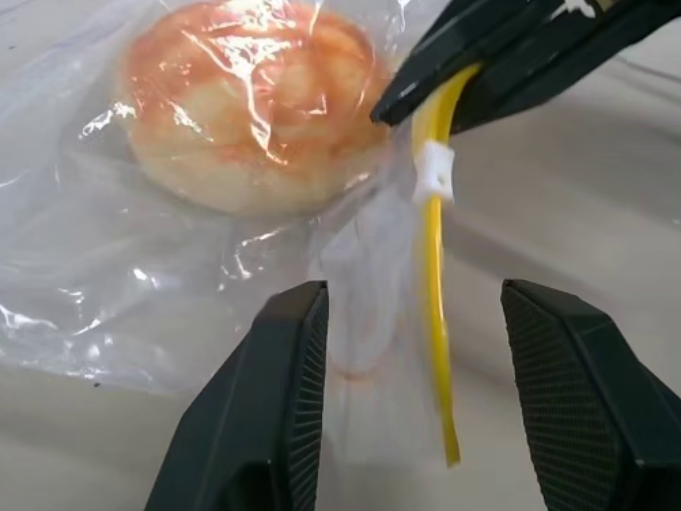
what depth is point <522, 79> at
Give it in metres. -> 0.124 m.
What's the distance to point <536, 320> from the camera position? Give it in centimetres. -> 8.4 cm.
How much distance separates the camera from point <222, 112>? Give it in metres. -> 0.155 m.
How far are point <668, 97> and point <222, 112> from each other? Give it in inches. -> 6.5 in.
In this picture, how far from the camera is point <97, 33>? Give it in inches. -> 7.1 in.
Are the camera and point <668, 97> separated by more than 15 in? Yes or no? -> No.
